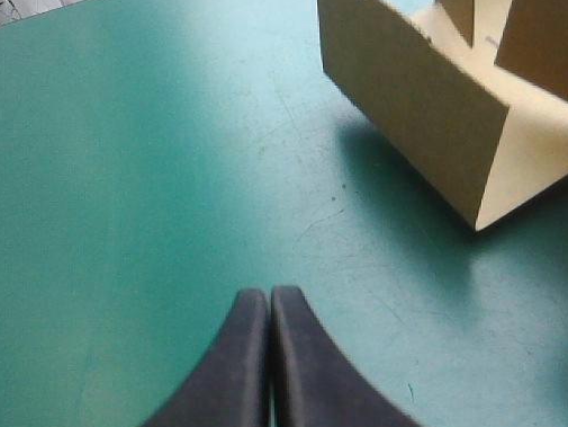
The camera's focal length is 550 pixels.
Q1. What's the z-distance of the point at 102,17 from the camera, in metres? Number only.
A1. 0.634

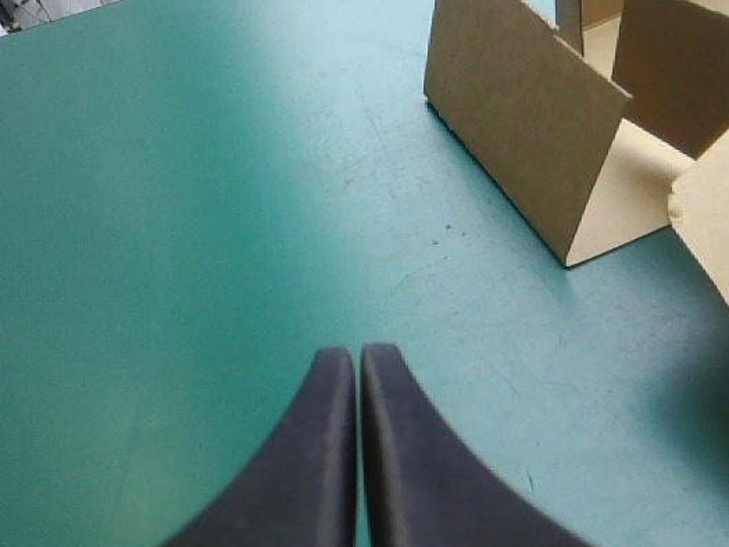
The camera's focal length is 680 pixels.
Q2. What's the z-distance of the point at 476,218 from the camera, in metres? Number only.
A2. 0.388

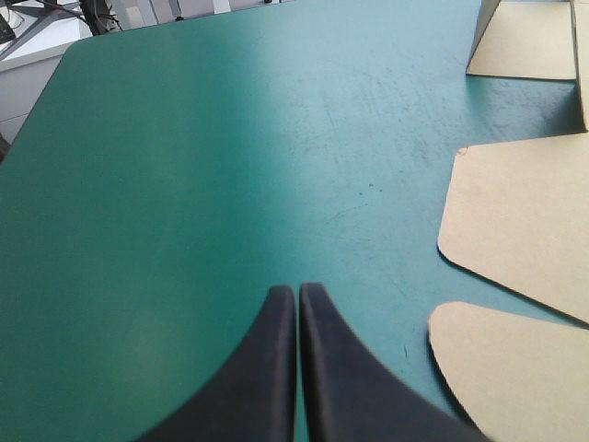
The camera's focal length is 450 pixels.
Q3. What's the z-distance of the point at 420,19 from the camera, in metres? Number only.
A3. 0.583

